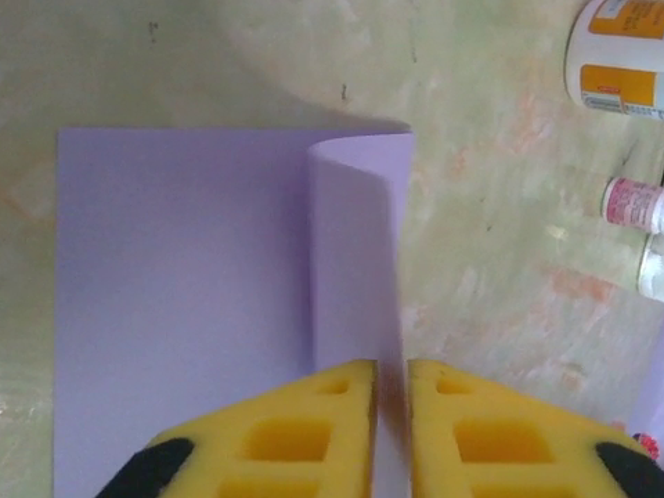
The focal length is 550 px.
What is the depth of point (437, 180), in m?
0.186
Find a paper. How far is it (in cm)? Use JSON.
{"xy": [199, 237], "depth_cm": 11.7}
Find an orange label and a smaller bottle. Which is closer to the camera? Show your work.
Orange label: pixel (642, 17), depth ≈ 22.4 cm
Smaller bottle: pixel (632, 204), depth ≈ 32.3 cm
Compare the depths: 22.4 < 32.3
Closer to the camera: orange label
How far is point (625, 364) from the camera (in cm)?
52.8
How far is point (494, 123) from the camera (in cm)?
20.7
